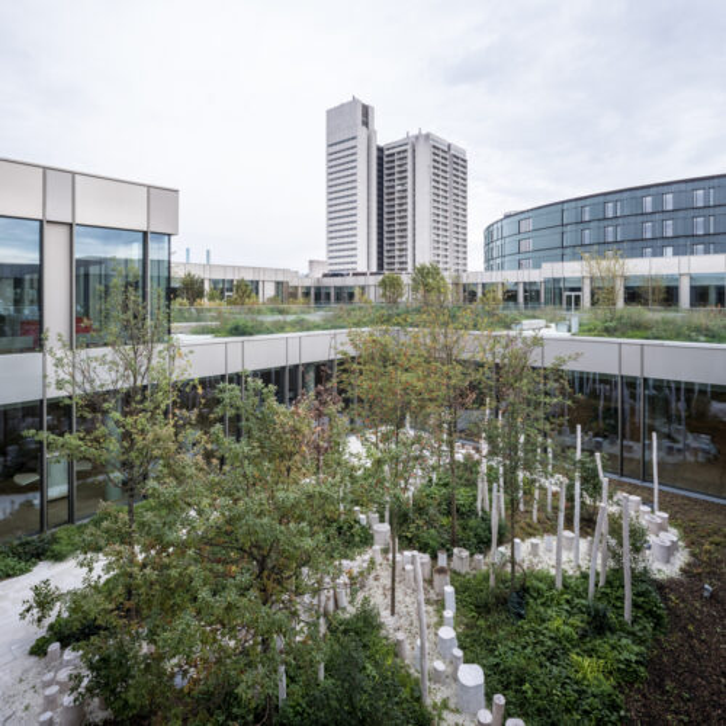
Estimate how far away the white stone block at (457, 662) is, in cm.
695.1
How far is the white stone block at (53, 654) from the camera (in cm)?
744.3
